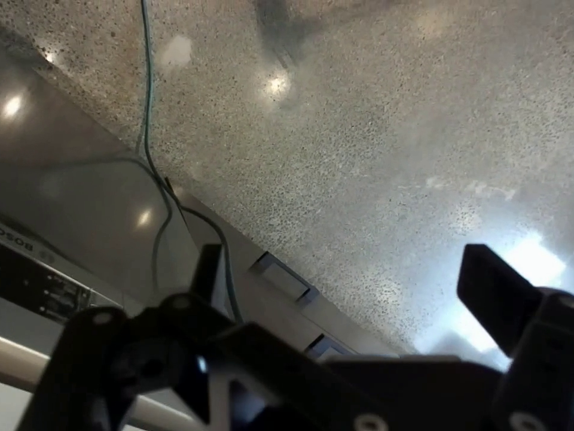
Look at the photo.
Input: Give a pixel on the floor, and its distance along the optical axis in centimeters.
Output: (351,119), 122cm
